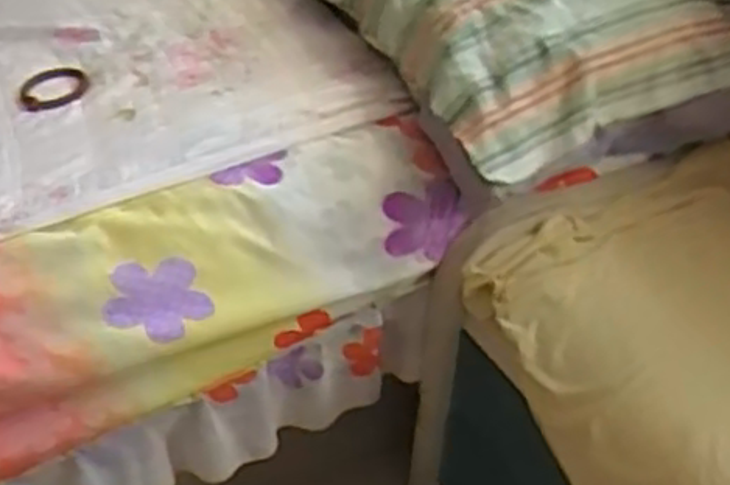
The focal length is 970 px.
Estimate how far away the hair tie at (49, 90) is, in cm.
108.7
